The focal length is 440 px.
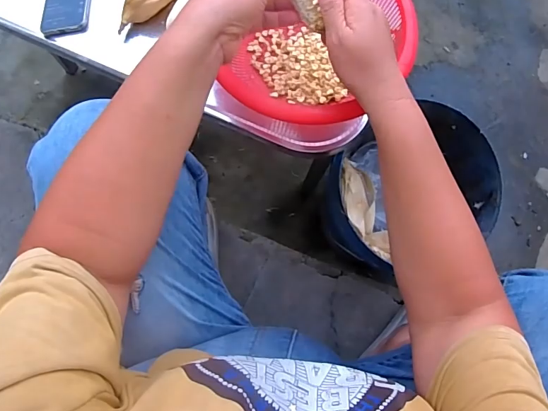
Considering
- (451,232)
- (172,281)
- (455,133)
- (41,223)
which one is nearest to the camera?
(41,223)

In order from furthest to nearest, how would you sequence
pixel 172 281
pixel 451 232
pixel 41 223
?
1. pixel 172 281
2. pixel 451 232
3. pixel 41 223

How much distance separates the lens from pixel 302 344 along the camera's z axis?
0.473 metres

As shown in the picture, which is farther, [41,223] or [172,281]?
[172,281]

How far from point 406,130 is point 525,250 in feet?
2.893

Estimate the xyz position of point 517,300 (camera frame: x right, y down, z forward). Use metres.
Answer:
(0.248, 0.109, 0.394)

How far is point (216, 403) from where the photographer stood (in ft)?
0.874

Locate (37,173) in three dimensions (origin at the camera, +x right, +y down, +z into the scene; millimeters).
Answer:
(-237, -23, 392)

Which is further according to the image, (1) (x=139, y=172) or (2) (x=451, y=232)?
(2) (x=451, y=232)

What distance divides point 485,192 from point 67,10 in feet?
2.519

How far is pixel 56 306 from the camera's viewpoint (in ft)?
0.849

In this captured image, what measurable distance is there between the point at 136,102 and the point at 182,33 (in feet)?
0.215

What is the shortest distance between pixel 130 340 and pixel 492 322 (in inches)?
13.45

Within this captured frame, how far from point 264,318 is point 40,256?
1.749 feet

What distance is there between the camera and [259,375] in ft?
1.025

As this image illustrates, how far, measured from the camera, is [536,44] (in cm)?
112.3

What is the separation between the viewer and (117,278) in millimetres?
334

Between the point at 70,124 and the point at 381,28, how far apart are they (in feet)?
1.005

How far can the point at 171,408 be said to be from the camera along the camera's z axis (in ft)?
0.822

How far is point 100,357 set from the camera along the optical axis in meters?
0.255

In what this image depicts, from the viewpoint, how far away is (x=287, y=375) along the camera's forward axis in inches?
13.01

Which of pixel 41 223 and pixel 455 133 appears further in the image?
pixel 455 133

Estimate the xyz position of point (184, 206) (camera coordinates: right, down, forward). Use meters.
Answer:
(-0.090, 0.002, 0.439)
